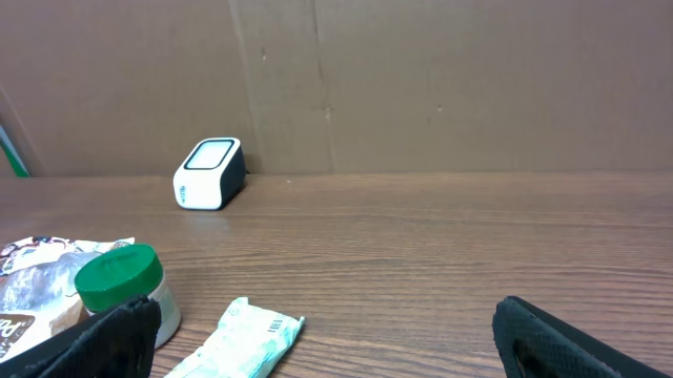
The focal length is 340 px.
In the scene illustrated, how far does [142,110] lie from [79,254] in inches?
15.59

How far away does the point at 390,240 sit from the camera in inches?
17.25

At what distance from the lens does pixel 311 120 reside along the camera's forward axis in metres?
0.62

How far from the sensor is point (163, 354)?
314 millimetres

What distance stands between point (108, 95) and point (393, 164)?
60.3 centimetres

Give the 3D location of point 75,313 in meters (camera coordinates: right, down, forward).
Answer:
(-0.251, 0.123, 0.329)

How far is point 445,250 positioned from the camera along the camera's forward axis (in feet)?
1.34

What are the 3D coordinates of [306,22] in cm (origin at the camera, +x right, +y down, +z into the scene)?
(-4.4, -26.9, 55.3)

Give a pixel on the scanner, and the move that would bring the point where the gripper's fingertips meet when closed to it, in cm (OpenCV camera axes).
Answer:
(208, 161), offset (-21.1, -7.9, 48.3)

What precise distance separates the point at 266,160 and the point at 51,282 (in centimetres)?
38.7

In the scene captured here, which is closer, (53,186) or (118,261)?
(118,261)

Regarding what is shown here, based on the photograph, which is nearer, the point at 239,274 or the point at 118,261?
the point at 118,261

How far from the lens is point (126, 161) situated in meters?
0.77

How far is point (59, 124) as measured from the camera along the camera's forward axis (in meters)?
0.77

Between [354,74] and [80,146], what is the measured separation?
66.5 cm

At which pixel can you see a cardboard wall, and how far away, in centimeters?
(421, 74), 54.7 centimeters

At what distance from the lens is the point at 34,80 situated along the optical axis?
2.402ft

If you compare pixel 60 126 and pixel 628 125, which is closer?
pixel 628 125

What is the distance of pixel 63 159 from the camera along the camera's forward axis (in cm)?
81.2
